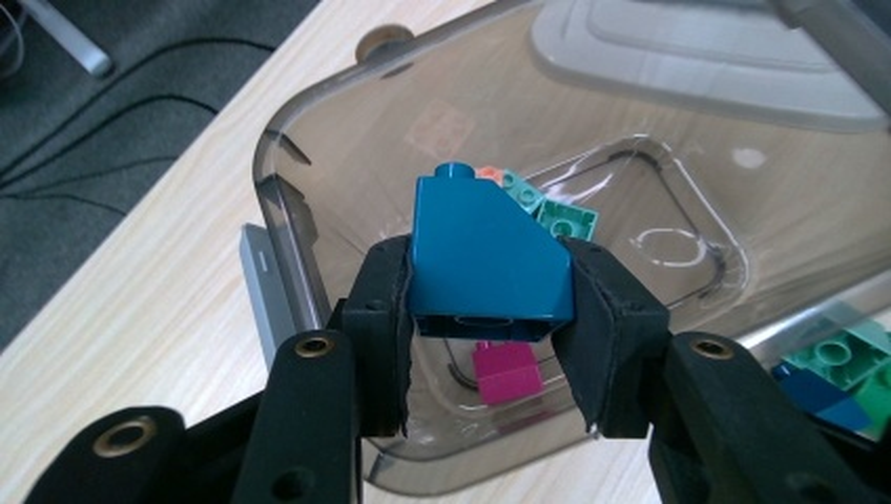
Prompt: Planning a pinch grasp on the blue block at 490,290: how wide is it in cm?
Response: 3.4 cm

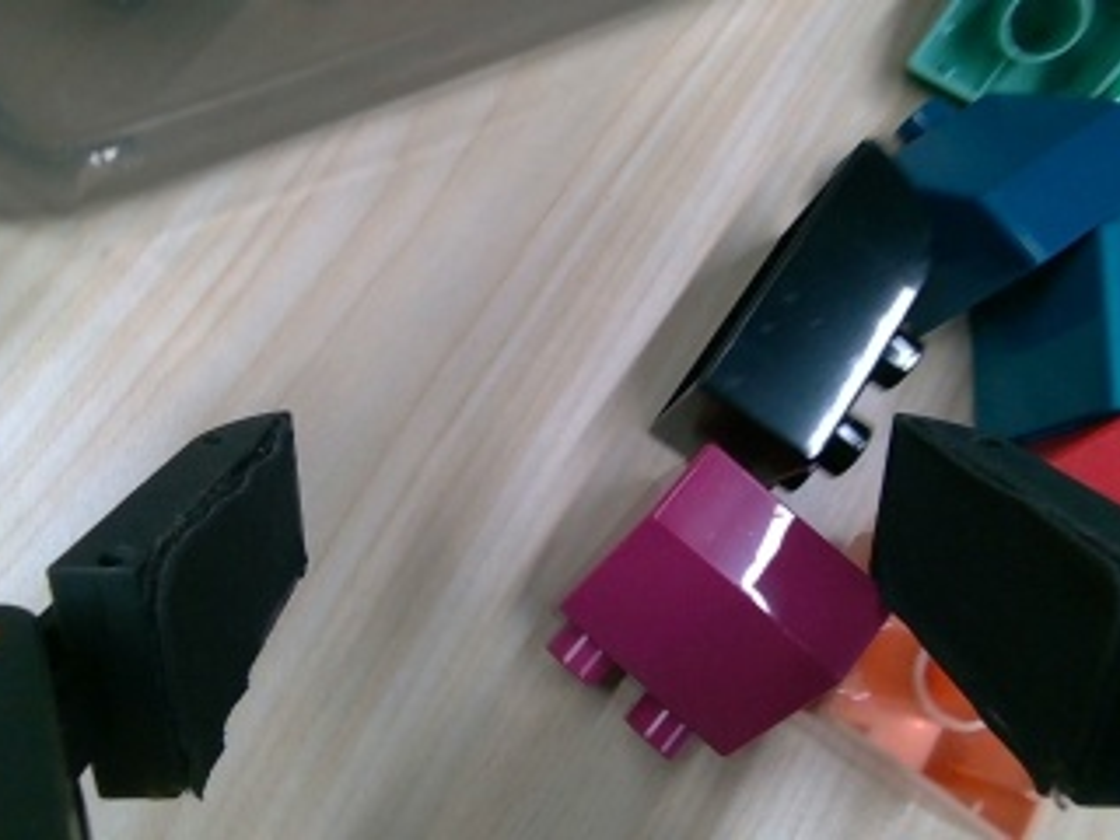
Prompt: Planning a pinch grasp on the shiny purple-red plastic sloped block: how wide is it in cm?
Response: 3.3 cm

